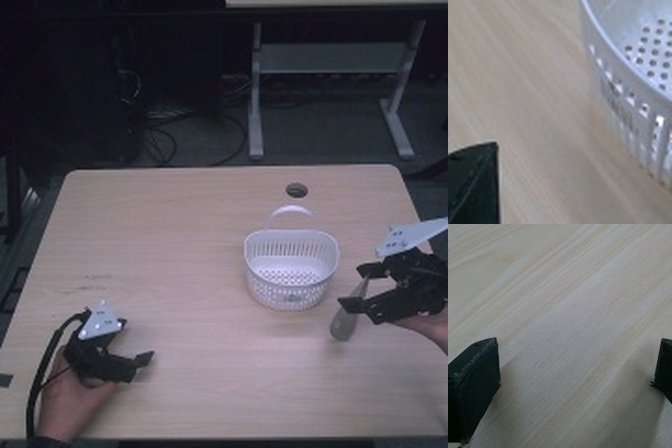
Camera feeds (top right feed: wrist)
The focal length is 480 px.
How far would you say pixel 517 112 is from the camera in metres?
0.300

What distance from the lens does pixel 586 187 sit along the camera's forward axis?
27.2 centimetres

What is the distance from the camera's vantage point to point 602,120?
29.2 cm

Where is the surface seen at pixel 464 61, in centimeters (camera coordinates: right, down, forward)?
(-6.1, -3.3, 32.1)

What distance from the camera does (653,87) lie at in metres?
0.182

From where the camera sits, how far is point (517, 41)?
0.326 m

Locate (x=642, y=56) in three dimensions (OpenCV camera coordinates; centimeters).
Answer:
(5.3, -3.5, 30.8)

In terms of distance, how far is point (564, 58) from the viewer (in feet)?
1.036

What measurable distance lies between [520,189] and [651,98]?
0.114 meters

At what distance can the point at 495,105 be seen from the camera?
303 mm

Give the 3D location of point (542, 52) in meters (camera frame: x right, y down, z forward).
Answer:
(-0.011, -0.039, 0.320)

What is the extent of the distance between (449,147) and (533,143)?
0.165 ft

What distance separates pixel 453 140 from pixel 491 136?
0.075ft

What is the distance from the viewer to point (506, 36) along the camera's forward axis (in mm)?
328

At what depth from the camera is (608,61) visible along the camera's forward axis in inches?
8.11
